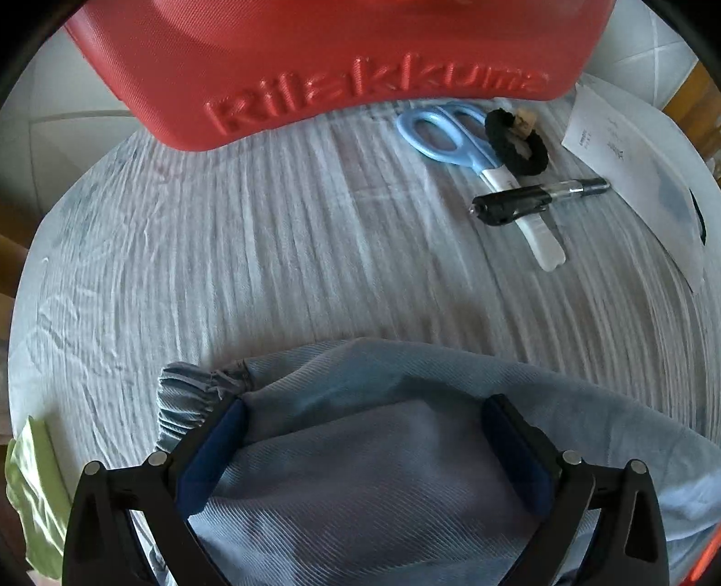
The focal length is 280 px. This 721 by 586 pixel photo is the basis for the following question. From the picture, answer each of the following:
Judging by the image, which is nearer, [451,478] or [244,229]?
[451,478]

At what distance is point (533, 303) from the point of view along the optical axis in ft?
0.36

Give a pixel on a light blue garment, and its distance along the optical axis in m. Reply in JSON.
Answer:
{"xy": [359, 475], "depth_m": 0.083}

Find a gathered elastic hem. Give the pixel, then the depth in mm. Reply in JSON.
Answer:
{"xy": [190, 402], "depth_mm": 104}

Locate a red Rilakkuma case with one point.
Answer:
[336, 56]

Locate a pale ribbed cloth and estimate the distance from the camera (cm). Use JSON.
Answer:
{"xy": [291, 252], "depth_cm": 12.6}

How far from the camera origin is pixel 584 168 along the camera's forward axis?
0.14m

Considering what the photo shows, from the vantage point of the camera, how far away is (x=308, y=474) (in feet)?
0.28

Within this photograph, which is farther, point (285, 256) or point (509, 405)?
point (285, 256)

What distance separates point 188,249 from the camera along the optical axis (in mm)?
141

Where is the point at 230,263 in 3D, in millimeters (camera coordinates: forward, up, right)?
(132, 16, -65)

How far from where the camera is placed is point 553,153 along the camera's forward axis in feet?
0.46

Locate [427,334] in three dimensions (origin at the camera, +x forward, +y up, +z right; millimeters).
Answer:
(112, -17, 27)

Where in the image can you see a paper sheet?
[641,170]

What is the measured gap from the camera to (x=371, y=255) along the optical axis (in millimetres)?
122

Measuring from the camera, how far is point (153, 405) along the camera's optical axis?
12.1cm

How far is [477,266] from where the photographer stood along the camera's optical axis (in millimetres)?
118

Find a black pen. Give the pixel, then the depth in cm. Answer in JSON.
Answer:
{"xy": [536, 202], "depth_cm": 11.5}

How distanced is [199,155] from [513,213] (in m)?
0.20

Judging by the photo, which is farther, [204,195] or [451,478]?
[204,195]

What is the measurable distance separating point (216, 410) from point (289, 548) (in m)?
0.06

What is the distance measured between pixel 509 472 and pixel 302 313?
0.340ft
